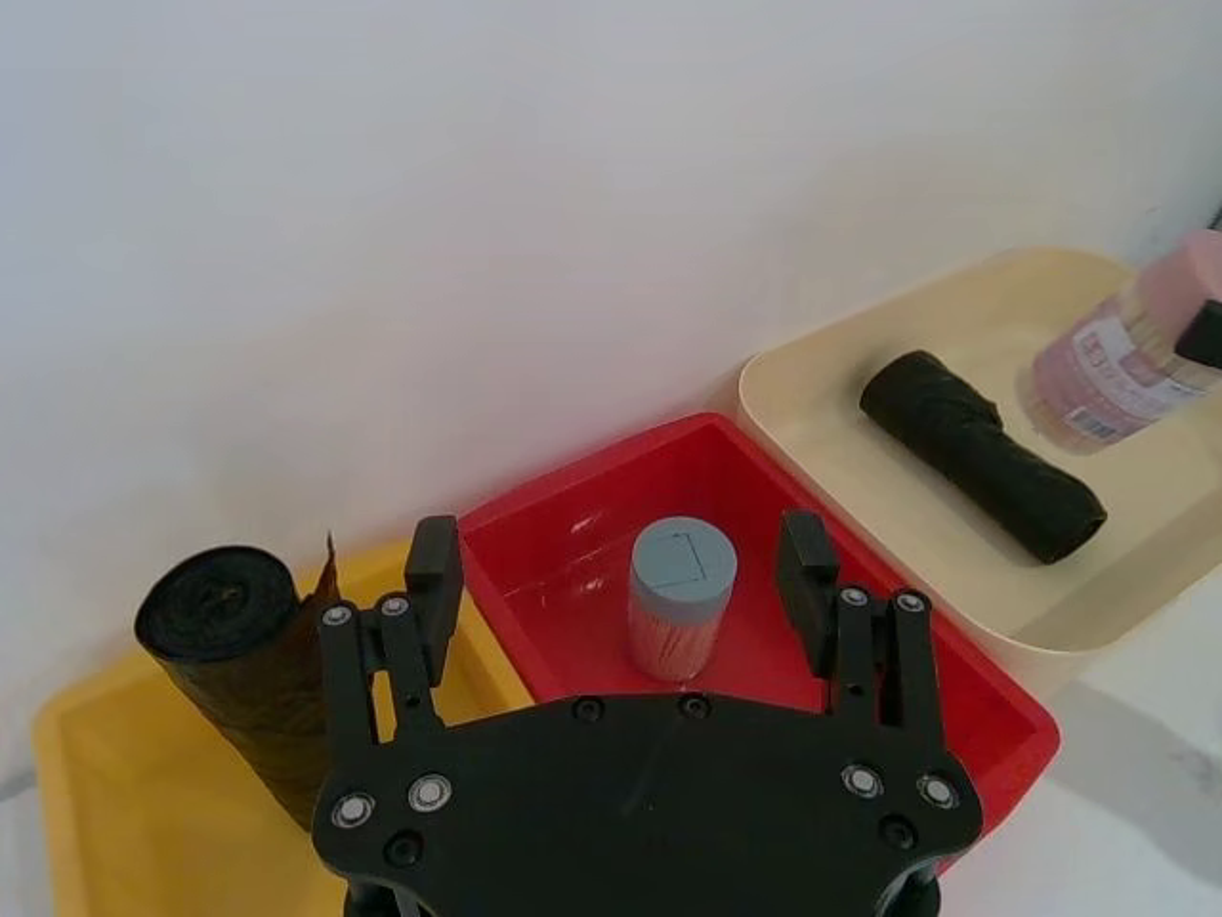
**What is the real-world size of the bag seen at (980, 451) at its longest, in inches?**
About 6.8 in

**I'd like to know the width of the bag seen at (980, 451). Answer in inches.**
About 1.8 in

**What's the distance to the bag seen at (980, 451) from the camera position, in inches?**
About 19.0 in

